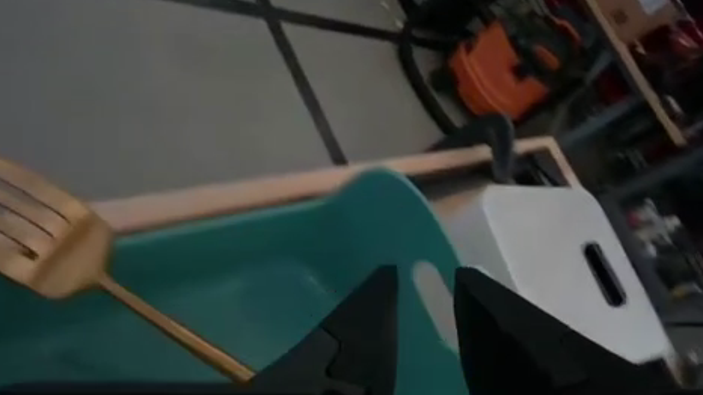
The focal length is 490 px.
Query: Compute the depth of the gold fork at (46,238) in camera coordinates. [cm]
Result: The gold fork at (46,238) sits about 14.0cm away.
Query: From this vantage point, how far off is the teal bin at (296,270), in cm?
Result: Around 25.5cm.
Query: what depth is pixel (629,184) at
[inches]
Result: It's about 83.7in away.
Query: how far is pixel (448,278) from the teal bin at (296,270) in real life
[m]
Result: That's roughly 0.079m.
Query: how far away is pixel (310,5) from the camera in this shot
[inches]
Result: 80.8in from the camera.
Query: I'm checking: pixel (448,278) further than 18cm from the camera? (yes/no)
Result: Yes.
